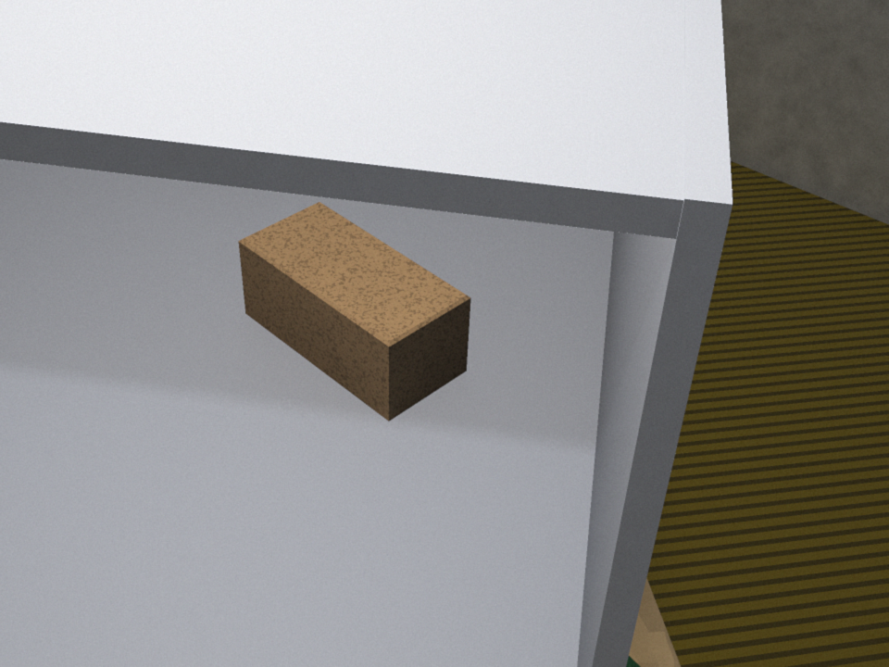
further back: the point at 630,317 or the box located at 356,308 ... box located at 356,308
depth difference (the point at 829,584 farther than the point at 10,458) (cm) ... 178.6
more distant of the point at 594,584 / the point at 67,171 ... point at 67,171
